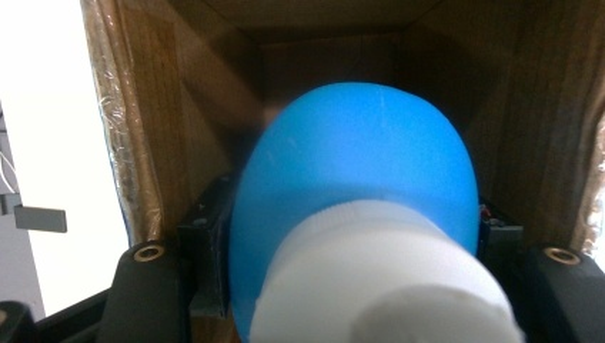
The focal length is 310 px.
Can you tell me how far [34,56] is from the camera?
0.784 feet

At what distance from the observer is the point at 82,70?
0.24 meters

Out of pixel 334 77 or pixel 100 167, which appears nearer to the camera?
pixel 334 77

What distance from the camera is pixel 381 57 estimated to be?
0.21m

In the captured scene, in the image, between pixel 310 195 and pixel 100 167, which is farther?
pixel 100 167

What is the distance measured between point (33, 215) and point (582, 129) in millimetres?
362

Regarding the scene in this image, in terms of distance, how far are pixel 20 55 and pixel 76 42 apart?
0.160 feet

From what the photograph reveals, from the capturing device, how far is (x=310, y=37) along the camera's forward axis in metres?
0.20

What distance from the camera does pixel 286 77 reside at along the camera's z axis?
0.710 ft

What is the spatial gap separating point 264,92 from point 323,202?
0.17m

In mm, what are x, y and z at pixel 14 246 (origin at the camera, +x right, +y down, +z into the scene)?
(-263, 68, 281)

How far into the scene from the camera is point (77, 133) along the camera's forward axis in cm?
25.1

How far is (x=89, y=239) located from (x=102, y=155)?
8.1 centimetres

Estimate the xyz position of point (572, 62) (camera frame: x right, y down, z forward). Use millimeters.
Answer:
(50, -20, 57)

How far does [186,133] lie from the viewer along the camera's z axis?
0.08m

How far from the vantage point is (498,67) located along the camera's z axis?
0.08m

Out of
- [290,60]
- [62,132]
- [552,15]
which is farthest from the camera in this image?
[62,132]

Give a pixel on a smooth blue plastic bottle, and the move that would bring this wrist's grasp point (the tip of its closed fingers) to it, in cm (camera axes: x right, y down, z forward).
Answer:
(357, 193), offset (0.2, -0.3, -4.9)

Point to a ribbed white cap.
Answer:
[378,282]
